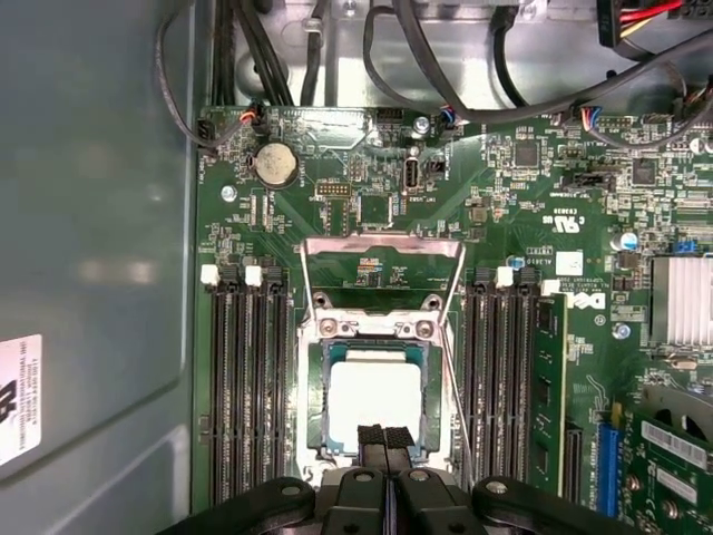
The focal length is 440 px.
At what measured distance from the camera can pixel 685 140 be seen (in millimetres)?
214

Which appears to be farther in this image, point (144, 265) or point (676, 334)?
point (676, 334)

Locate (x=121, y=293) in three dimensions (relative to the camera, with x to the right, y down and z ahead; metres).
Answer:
(-0.084, 0.007, 0.158)

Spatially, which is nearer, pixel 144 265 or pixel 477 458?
pixel 144 265

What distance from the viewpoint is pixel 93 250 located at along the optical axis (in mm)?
140

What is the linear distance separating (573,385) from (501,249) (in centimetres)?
7.6

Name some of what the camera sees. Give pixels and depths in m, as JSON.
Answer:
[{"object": "cpu cover", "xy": [384, 241], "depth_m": 0.213}]

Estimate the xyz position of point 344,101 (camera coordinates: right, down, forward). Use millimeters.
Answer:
(-6, -90, 231)

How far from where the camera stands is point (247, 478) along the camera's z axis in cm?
21.7

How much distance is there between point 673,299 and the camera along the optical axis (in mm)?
207

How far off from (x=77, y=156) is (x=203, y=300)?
0.10 meters

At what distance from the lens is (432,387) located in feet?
0.71

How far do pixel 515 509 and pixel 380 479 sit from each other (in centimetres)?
3.2

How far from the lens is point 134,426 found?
16.7 cm

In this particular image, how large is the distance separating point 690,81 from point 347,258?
19.4cm

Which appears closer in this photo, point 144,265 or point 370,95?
point 144,265

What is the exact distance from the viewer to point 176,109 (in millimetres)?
185

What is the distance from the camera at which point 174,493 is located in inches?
8.40
